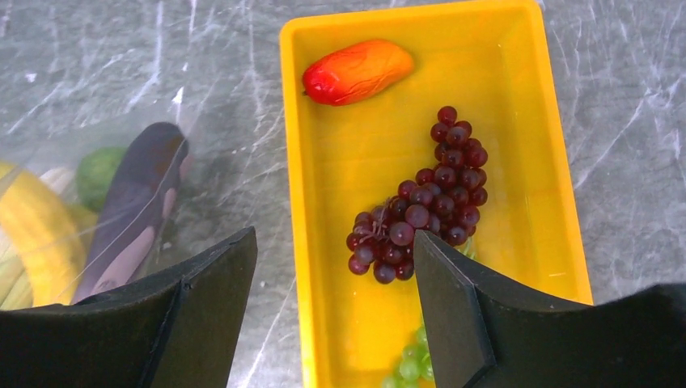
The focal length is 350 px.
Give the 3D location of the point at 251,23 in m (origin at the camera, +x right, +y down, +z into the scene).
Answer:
(-0.112, -0.195, 0.401)

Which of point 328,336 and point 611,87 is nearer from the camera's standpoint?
point 328,336

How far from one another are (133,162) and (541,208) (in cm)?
36.9

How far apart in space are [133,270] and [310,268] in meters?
0.14

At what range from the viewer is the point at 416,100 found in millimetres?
379

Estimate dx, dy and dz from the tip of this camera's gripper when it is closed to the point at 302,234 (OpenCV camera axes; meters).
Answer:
(-0.034, 0.017, 0.155)

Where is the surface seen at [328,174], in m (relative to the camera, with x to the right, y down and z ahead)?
(-0.022, -0.019, 0.372)

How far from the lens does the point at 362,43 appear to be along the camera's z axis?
347 millimetres

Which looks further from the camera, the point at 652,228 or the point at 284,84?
the point at 652,228

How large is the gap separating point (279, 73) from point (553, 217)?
31.5cm

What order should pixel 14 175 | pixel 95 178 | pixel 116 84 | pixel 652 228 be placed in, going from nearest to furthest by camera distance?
pixel 14 175 < pixel 95 178 < pixel 652 228 < pixel 116 84

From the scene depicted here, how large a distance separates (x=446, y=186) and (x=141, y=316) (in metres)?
0.29

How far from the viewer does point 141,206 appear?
0.938 ft

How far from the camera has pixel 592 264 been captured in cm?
35.3

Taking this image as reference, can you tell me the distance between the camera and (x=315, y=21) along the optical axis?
332 mm

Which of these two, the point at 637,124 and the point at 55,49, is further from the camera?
the point at 55,49

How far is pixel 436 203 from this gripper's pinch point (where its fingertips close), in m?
0.18

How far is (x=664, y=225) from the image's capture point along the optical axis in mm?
356

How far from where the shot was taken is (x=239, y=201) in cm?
37.4

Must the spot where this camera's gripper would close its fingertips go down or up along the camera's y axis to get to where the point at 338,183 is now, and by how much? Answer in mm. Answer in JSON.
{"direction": "up", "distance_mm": 28}

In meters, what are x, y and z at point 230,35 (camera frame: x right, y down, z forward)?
(-0.137, -0.179, 0.400)

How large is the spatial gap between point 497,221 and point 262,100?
0.926ft

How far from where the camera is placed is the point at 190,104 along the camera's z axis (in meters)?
0.39

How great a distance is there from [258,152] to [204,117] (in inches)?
2.93

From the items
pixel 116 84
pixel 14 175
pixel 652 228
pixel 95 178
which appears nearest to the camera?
pixel 14 175

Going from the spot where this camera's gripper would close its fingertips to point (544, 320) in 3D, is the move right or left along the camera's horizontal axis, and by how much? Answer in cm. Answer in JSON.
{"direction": "right", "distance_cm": 3.4}

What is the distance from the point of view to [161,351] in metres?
0.07
